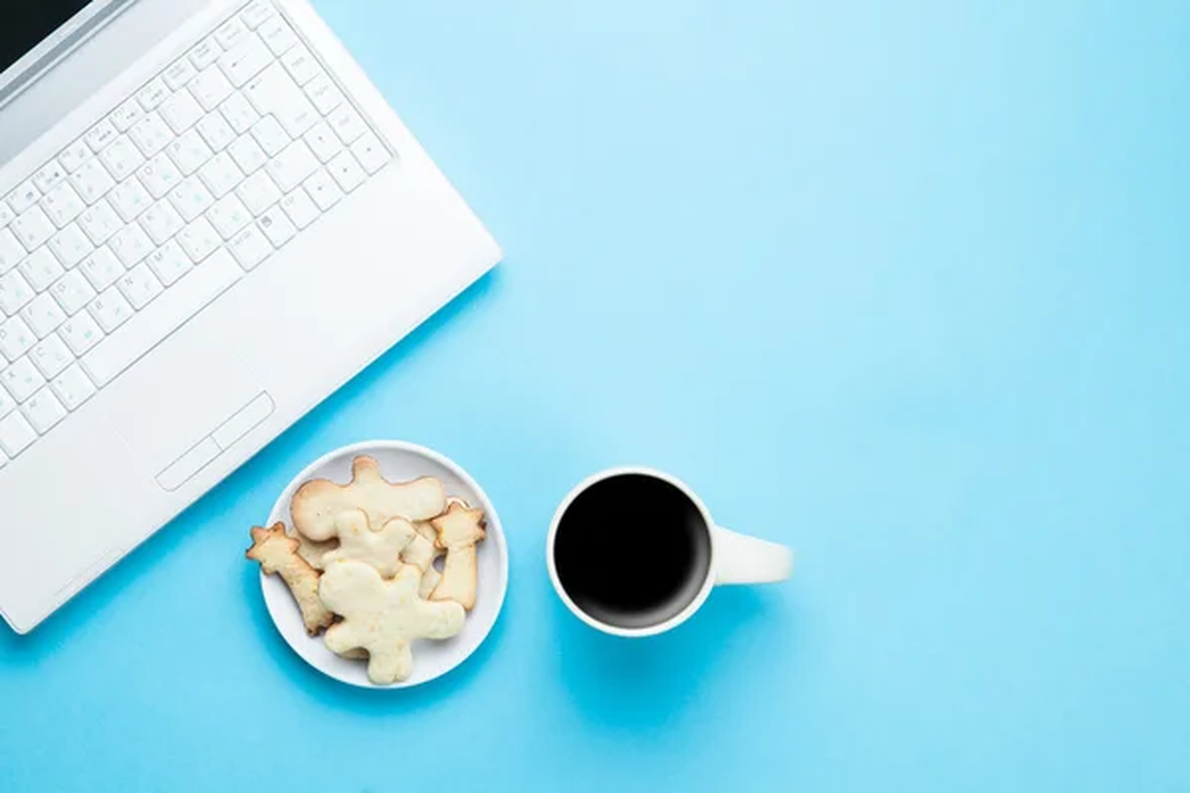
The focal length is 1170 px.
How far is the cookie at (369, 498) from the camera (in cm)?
81.4
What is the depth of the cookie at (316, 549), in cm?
82.7
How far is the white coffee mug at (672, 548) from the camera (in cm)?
74.5
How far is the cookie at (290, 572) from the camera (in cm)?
81.2
